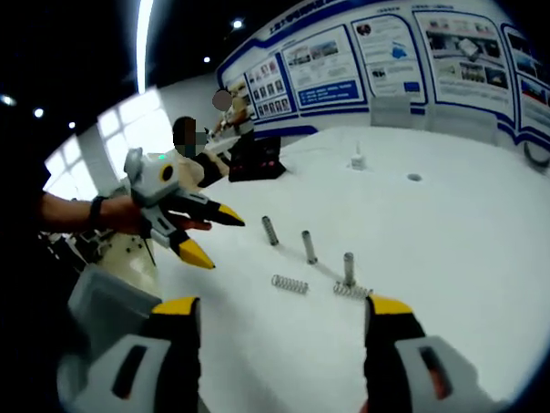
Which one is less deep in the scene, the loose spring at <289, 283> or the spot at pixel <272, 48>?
loose spring at <289, 283>

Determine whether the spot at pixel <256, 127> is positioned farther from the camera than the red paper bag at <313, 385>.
can't see any red paper bag

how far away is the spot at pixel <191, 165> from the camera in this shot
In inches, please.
41.2

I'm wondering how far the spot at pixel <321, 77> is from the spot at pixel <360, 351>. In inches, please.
107.0

